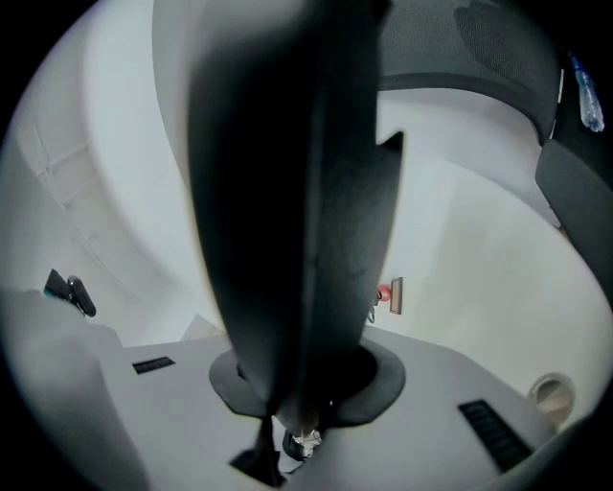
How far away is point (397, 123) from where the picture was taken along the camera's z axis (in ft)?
0.873

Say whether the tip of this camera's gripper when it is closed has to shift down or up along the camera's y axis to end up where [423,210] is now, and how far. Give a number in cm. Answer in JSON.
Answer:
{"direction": "up", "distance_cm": 17.1}

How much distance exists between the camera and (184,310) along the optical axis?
973 mm

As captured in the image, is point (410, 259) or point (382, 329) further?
point (382, 329)

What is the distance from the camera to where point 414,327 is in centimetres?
41.8

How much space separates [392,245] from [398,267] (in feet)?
0.419

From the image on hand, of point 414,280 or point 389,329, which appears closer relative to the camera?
point 414,280

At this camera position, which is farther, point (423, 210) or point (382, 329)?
point (382, 329)

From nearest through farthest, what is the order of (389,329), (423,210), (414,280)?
1. (423,210)
2. (414,280)
3. (389,329)

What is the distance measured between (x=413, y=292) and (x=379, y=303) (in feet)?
0.885

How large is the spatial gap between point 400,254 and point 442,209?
0.759ft

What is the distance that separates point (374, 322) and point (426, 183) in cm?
73.0

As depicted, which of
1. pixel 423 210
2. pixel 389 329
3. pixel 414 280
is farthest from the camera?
pixel 389 329

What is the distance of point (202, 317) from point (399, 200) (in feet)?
5.510

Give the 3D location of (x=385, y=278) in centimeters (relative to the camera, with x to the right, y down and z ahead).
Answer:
(34.9, 14.3, 60.6)

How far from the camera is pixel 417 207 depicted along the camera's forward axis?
39.0cm

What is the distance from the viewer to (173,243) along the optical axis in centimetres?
62.9

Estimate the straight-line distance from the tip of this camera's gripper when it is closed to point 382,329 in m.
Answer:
0.760

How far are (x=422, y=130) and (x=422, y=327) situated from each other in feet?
1.943

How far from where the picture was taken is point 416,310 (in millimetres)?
427

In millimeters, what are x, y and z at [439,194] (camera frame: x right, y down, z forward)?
(394, -160, 335)

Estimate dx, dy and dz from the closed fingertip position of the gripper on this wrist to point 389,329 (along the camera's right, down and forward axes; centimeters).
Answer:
(39.8, 34.7, 48.8)

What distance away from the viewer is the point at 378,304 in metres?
0.710

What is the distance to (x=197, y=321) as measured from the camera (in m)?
1.054

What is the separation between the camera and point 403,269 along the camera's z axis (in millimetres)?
542

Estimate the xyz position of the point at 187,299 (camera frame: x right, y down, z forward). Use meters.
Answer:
(-1.109, 0.481, 1.050)
